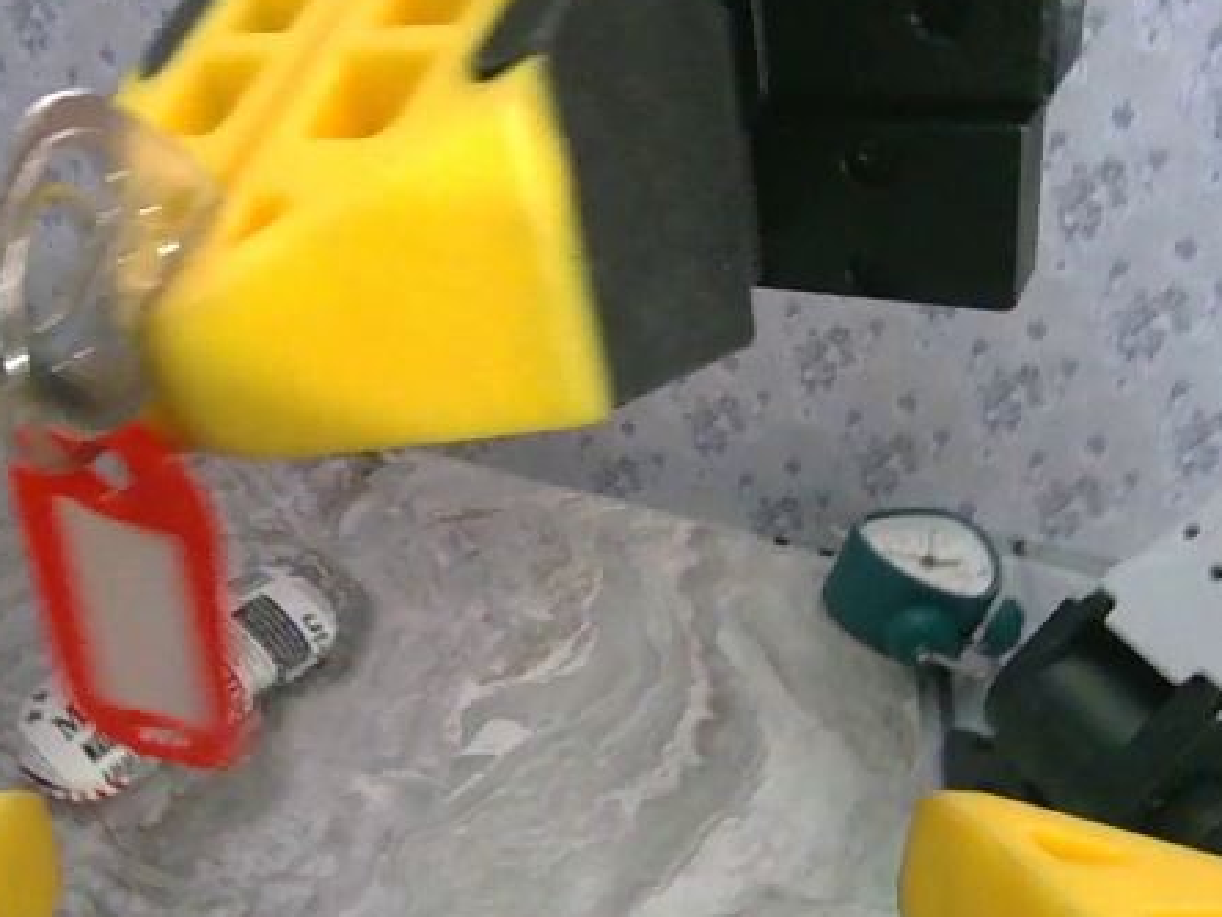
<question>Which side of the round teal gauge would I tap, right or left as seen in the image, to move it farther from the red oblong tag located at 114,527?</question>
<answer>Left.</answer>
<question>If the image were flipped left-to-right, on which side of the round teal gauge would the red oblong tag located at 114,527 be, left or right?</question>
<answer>Right.</answer>
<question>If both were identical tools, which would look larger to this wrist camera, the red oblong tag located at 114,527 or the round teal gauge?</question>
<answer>The red oblong tag.</answer>
